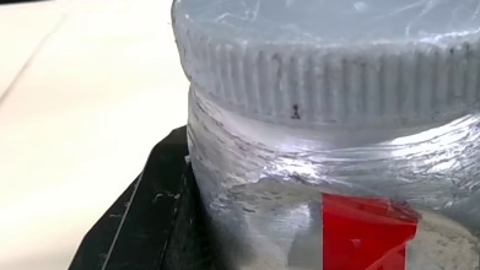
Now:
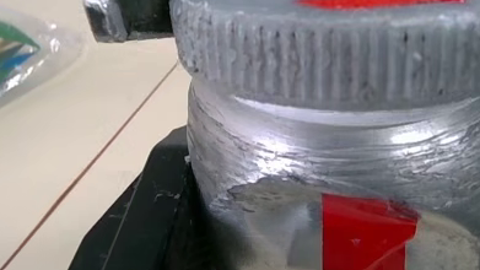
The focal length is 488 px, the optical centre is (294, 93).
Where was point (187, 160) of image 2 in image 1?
on the gripper
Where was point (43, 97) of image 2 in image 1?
out of view
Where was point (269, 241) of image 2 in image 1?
moved
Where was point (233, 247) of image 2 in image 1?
on the gripper
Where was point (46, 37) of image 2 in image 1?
out of view
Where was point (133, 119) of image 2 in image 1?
out of view
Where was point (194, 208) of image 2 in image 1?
on the gripper
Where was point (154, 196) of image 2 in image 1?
on the gripper
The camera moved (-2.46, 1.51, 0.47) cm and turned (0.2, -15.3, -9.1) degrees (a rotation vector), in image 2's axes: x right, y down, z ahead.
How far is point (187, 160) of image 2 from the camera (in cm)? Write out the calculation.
Match in image 1: it moves with the camera, so can't triangulate
Depth by eye ≈ 7.4 cm
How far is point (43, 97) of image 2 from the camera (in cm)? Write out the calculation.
Match in image 1: out of view, so can't triangulate
Depth by eye ≈ 40.3 cm
